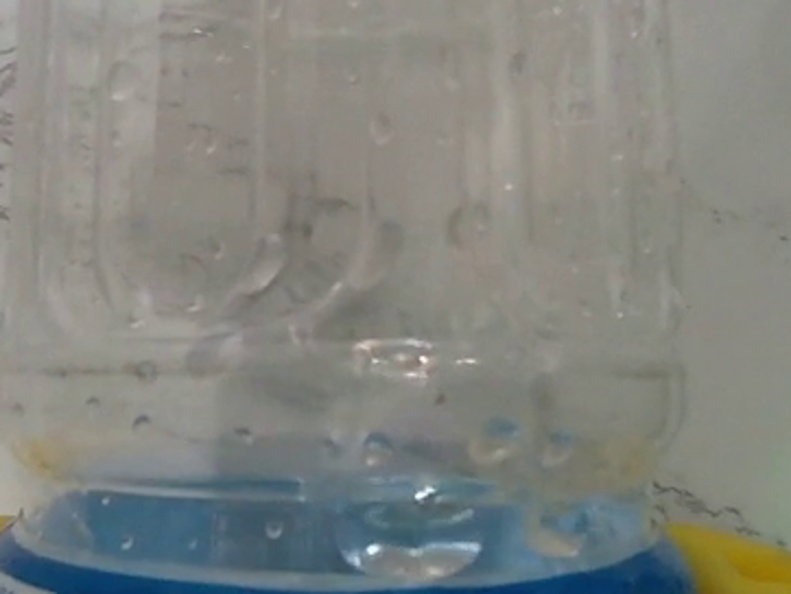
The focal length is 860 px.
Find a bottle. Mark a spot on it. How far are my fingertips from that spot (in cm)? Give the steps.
Where the fingertips would meet: at (335, 566), depth ≈ 9.5 cm
Bottle: at (326, 553), depth ≈ 6.4 cm
Forward = object depth − fingertip depth = 6.4 − 9.5 = -3.1 cm
Right of the fingertips ≈ -0.1 cm
Down from the fingertips ≈ -1.1 cm
Distance = √(forward² + right² + down²) = √((-3.1)² + (-0.1)² + (-1.1)²) = 3.3 cm
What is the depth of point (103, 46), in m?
0.11
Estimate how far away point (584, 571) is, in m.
0.07
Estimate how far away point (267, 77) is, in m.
0.11
